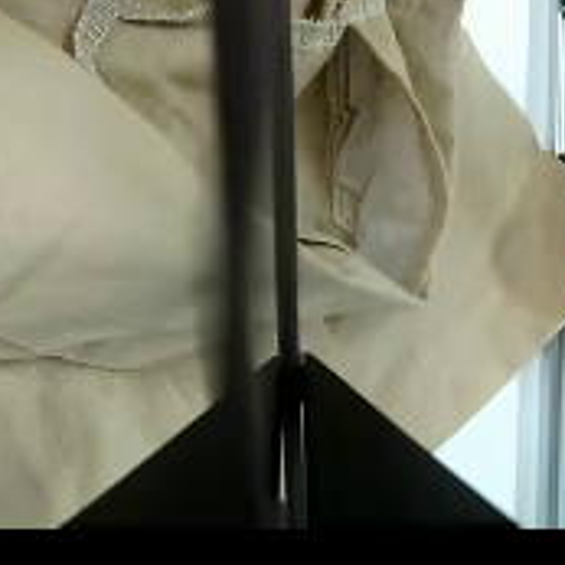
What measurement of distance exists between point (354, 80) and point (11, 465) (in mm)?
142

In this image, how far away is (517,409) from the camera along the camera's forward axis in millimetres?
318

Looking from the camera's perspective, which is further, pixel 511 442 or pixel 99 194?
pixel 511 442

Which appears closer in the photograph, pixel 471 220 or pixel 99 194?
pixel 99 194

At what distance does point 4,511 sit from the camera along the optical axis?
0.18 meters

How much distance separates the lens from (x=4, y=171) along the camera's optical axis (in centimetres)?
14.2

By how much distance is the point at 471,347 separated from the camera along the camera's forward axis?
0.30 meters

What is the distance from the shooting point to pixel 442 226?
8.69 inches

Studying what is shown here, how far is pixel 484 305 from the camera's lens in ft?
1.00

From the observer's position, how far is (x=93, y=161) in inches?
5.89

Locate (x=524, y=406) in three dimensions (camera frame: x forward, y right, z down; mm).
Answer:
(319, 98, 50)

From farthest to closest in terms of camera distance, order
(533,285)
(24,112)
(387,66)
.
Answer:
1. (533,285)
2. (387,66)
3. (24,112)

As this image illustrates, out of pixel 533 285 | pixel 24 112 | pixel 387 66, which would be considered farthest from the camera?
pixel 533 285

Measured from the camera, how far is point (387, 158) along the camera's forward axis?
229 millimetres

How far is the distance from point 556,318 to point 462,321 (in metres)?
0.04

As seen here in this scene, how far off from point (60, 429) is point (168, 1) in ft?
0.34

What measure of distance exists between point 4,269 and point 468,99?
205 millimetres

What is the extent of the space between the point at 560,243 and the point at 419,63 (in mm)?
109

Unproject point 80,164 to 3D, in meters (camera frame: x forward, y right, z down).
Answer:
(0.148, -0.038, -0.022)

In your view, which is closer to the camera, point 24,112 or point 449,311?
point 24,112

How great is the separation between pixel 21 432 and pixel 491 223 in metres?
0.20

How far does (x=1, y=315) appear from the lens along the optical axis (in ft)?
0.50

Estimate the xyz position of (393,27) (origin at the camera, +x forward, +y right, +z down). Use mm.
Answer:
(235, 33, -77)
